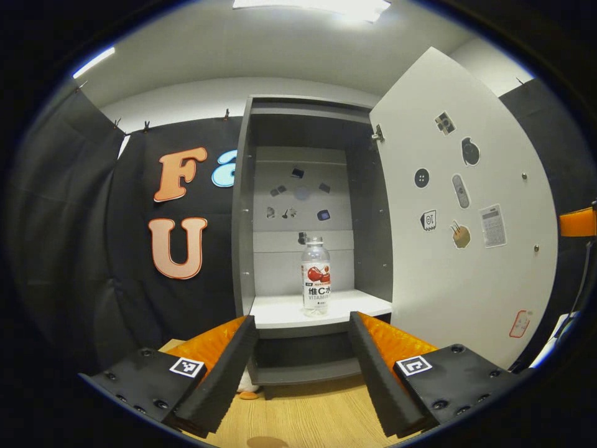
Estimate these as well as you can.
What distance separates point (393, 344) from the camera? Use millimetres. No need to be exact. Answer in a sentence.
That's 87 millimeters.
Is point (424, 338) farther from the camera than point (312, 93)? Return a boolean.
false
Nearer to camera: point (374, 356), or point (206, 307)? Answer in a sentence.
Pretty sure it's point (374, 356).
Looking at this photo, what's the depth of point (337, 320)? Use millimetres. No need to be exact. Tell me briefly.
About 368 millimeters from the camera.
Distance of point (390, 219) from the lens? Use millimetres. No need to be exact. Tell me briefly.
Estimated at 444 millimeters.
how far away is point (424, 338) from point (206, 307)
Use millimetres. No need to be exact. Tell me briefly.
Around 835 millimeters, point to point.
